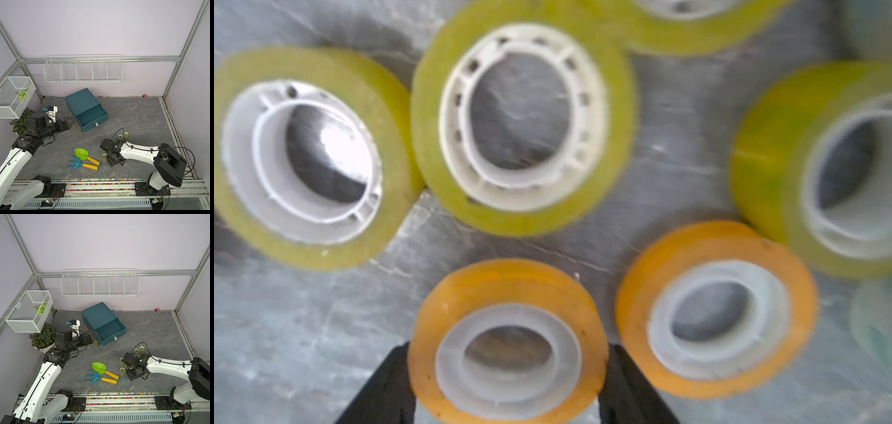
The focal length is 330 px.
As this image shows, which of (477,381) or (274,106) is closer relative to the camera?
(274,106)

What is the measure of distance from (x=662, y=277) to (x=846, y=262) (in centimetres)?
4.3

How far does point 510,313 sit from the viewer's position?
3.55 inches

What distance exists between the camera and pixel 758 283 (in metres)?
0.11

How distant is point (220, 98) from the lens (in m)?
0.06

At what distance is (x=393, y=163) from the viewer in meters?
0.07

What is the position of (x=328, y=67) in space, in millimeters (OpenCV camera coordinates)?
(-47, -28, 60)

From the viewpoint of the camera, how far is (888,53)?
9.4cm

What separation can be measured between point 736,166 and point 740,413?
0.297 feet

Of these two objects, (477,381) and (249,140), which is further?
(477,381)

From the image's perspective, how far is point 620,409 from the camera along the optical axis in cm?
8.6

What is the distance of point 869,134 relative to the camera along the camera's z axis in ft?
0.33

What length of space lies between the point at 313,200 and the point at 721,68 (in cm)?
11.0

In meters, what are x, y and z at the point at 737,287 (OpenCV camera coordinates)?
(0.057, 0.022, 0.117)

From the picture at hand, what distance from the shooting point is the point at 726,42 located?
2.79 inches

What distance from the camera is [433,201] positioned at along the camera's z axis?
91 mm

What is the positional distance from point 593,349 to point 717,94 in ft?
0.23

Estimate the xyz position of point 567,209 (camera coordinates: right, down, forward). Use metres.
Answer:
(0.003, -0.001, 0.080)

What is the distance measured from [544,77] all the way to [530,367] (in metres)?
0.08

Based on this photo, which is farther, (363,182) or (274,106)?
(363,182)

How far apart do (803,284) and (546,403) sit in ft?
0.27
